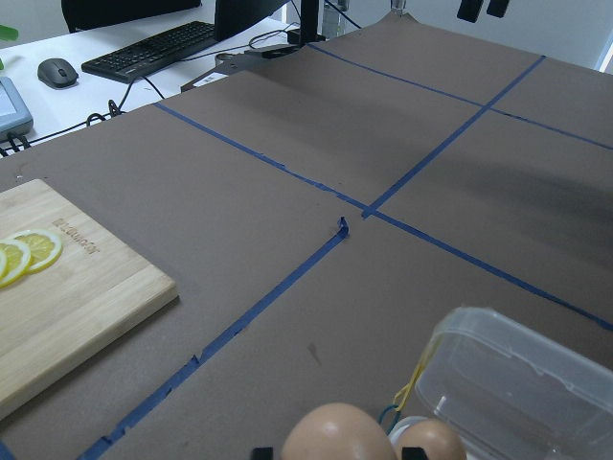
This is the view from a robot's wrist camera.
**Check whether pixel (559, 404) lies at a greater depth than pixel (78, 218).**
No.

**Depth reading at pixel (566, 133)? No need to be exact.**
29 inches.

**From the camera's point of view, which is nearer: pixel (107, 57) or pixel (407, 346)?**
Pixel (407, 346).

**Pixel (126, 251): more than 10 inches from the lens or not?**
Yes.

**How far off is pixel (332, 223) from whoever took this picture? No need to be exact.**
20 inches.

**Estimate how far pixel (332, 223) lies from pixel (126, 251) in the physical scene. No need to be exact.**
9 inches.

